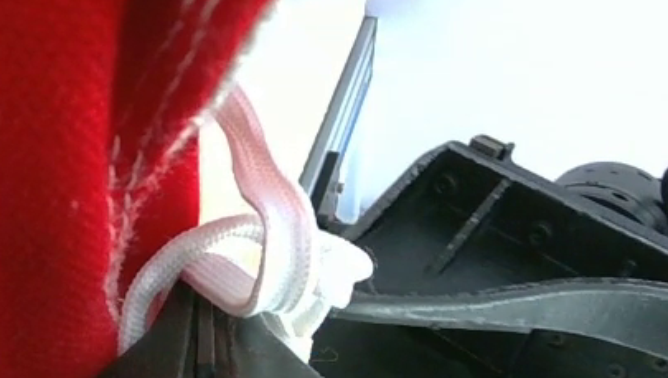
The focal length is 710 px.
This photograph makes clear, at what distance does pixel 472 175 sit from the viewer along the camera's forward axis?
0.726 ft

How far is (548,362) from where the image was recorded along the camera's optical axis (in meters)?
0.229

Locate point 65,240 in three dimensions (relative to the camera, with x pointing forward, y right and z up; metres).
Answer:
(0.080, -0.031, -0.006)

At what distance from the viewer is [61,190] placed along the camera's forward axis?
0.074m

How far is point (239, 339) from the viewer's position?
0.101 meters

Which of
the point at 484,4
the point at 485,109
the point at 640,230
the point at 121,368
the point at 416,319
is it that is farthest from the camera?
the point at 485,109

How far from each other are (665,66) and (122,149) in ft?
2.464

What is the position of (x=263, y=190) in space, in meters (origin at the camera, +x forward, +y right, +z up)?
(0.118, -0.012, 0.000)

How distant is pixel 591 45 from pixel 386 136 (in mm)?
233

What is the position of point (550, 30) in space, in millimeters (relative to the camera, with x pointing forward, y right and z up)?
(747, 208, 156)

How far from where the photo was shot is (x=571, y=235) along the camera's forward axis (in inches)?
8.36

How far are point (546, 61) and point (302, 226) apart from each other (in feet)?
2.284

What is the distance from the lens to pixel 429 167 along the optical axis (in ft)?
0.737

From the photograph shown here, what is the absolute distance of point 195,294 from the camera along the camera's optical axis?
0.118 meters

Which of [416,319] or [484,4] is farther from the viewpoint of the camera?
[484,4]

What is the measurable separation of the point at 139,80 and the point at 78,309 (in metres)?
0.034

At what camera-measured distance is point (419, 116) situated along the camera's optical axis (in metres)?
0.838

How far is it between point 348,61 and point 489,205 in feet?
1.621

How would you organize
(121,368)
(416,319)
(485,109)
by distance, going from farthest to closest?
(485,109), (416,319), (121,368)

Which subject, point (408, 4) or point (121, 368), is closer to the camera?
point (121, 368)

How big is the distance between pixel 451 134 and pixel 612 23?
19.7 centimetres

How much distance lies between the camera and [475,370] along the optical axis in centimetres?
22.8

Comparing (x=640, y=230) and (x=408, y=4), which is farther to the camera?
(x=408, y=4)
